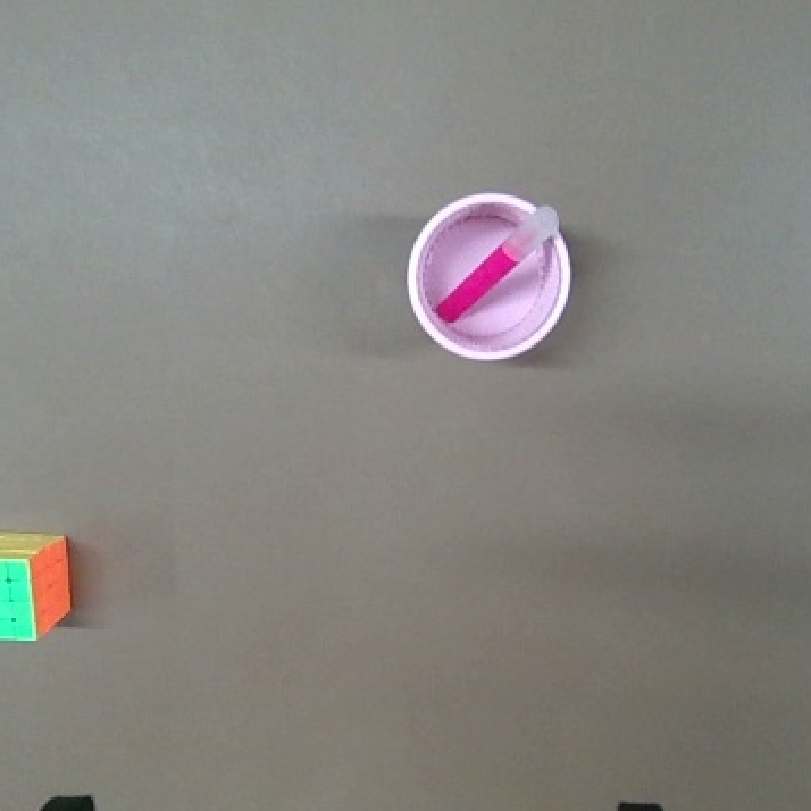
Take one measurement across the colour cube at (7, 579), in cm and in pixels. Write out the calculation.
True size ≈ 7.7 cm
Endpoints: (7, 532), (7, 639)
Apparent size = 639 - 532 = 107 px
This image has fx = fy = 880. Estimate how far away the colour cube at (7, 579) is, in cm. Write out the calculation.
Depth = focal length * true size / apparent size = 880 * 7.7 / 107 = 63.3 cm
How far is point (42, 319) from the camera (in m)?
0.599
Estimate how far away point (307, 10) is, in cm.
54.0
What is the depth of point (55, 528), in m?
0.640
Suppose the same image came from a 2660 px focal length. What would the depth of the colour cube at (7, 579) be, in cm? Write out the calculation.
Depth = focal length * true size / apparent size = 2660 * 7.7 / 107 = 191.4 cm
